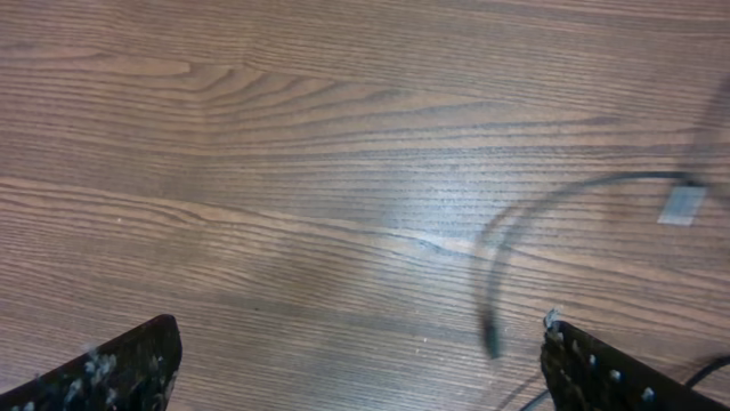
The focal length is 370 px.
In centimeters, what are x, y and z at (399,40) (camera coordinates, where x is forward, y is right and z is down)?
(32.7, 3.0, -14.7)

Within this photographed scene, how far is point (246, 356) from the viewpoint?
297 millimetres

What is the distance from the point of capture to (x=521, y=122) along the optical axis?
0.32m

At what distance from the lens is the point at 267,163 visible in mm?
316

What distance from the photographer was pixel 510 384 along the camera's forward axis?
11.40 inches

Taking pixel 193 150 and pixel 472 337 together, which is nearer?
pixel 472 337

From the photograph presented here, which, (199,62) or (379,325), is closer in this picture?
(379,325)

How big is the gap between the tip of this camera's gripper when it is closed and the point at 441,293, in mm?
216

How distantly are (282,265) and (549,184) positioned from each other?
231mm

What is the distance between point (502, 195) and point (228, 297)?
0.24 metres

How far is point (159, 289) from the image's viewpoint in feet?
1.00

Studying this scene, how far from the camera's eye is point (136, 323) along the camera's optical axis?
30.3 centimetres

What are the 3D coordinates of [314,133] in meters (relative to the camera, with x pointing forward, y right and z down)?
(0.318, -0.044, -0.063)

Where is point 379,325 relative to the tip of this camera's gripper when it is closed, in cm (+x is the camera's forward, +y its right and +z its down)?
(20.2, 1.2, 6.2)

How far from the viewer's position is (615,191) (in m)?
0.31

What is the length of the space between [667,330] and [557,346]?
0.29m

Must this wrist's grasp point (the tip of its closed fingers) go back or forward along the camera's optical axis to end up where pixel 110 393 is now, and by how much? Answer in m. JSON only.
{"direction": "back", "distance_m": 0.025}

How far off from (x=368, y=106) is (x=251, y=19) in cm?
13.5

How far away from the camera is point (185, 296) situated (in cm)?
30.4

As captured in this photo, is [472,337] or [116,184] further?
[116,184]

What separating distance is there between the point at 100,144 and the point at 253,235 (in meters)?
0.16

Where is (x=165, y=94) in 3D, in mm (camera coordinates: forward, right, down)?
(326, -177, -99)

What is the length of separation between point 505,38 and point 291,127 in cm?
20.4

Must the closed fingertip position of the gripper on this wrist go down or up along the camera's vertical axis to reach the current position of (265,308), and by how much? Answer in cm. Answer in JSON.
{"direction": "down", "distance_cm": 5.0}

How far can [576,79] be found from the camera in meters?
0.32
